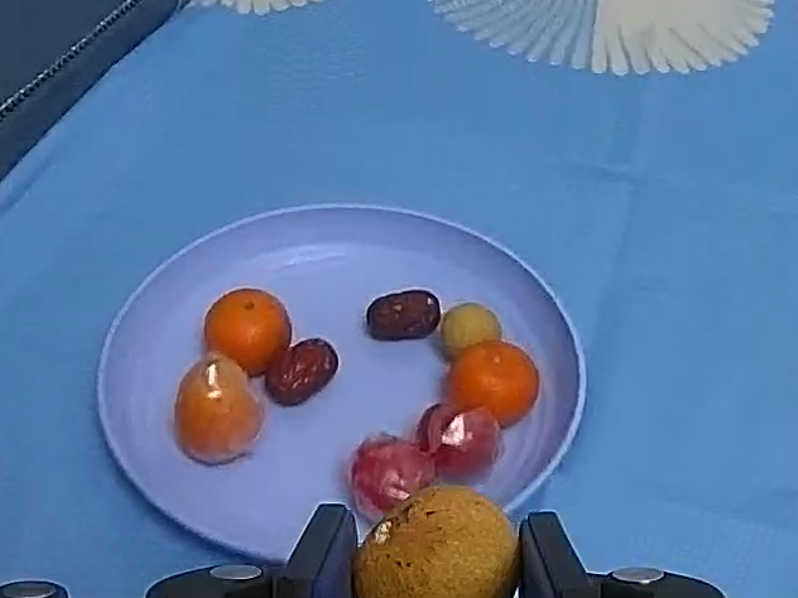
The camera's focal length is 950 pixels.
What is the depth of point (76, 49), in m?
0.564
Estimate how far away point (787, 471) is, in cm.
38.3
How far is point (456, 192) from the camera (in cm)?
52.4
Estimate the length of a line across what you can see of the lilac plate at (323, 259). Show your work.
Real size ≈ 20.4 cm
Edge pixels: (102, 423), (570, 321)
Apparent size = √((570 − 102)² + (423 − 321)²) = 479 px
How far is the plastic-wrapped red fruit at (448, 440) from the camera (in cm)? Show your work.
Real size ≈ 3.2 cm
Edge pixels: (416, 434), (498, 449)
Apparent size = √((498 − 416)² + (449 − 434)²) = 83 px
Distance from the camera = focal length × real size ÷ apparent size = 950 × 3.2 ÷ 83 = 36.6 cm
